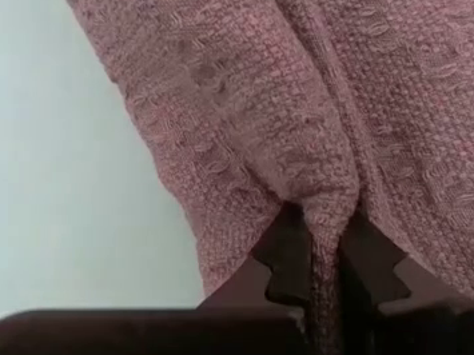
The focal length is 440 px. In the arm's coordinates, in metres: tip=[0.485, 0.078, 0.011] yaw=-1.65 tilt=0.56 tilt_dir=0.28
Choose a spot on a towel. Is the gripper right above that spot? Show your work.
Towel: pixel (314, 194)
Spot straight below the gripper: (314, 220)
Offset right in the picture ≈ 0.004 m
Offset up in the picture ≈ 0.005 m
Picture right, in the arm's axes = (cos(yaw), sin(yaw)) = (cos(-1.65), sin(-1.65)) = (-0.079, -0.997)
Picture up, in the arm's axes = (-sin(yaw), cos(yaw)) = (0.997, -0.079)
Move = offset right × picture right + offset up × picture up = 0.004 × (-0.079, -0.997) + 0.005 × (0.997, -0.079) = (0.005, -0.004) m
New position = tip + move = (0.485, 0.078) + (0.005, -0.004) = (0.490, 0.074) m
Distance to move = √(0.005² + (-0.004)²) = 0.006 m
Lined up (within 0.02 m)? 0.006 < 0.02, so yes
